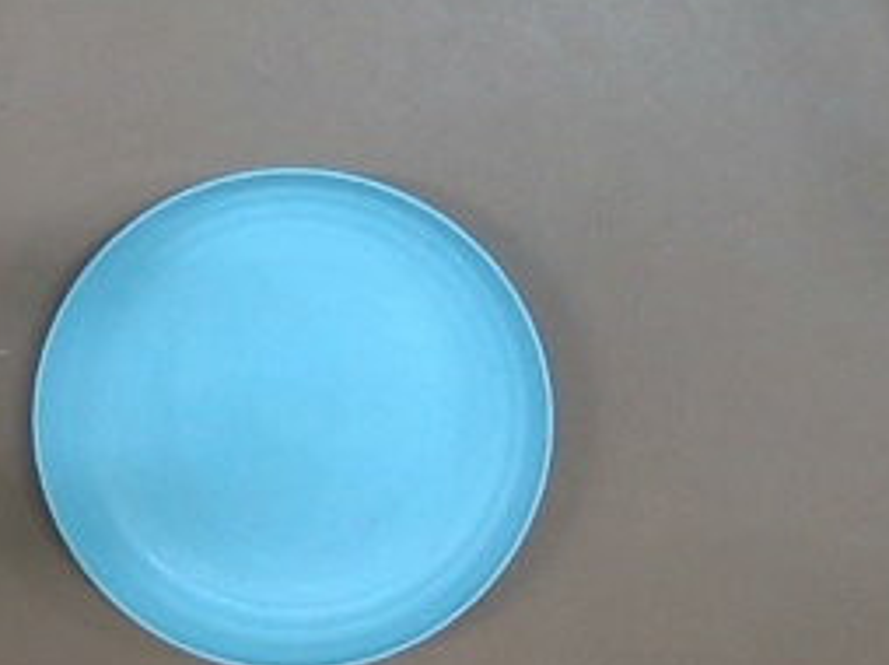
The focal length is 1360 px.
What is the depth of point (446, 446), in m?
0.540
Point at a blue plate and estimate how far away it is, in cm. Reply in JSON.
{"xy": [295, 425], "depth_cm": 53.9}
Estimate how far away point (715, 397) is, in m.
0.540
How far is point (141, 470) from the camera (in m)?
0.541
